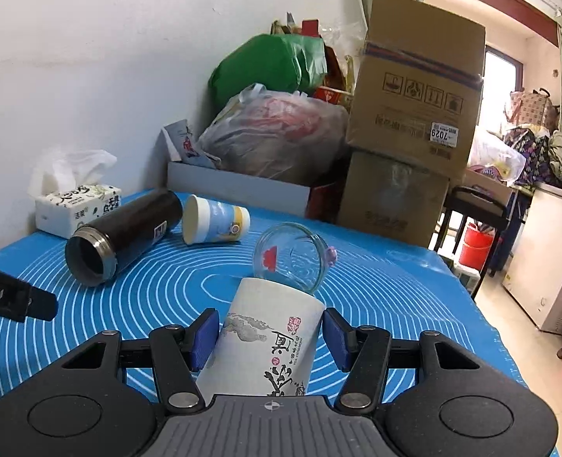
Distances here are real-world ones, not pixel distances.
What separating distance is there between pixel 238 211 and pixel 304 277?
0.159 m

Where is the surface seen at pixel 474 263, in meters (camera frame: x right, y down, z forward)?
(1.518, 0.251, 1.918)

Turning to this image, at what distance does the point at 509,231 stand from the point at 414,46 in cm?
211.8

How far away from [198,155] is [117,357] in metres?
0.619

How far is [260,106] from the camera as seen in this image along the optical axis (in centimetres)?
70.4

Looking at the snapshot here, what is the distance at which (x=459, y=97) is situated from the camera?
0.465m

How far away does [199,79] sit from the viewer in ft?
2.481

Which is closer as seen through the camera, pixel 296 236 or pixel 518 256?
pixel 296 236

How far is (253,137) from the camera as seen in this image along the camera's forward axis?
68.5 centimetres

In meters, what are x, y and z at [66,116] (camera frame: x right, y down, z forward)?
(-0.352, -0.193, 0.362)

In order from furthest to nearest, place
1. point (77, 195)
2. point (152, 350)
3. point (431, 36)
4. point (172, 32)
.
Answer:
point (172, 32)
point (431, 36)
point (77, 195)
point (152, 350)

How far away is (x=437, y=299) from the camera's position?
1.231 ft

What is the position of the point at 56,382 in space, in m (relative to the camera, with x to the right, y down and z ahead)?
(-0.056, 0.037, 0.049)

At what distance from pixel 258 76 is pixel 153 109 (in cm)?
31.0

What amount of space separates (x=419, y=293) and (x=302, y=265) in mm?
193

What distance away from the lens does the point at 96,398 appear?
47mm

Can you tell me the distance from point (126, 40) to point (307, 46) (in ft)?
1.918

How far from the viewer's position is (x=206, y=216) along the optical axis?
0.381 meters

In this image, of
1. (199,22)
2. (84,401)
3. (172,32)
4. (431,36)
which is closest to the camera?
(84,401)

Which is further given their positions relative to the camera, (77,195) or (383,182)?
(383,182)

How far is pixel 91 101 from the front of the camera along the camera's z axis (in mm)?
408

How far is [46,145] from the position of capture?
13.31 inches
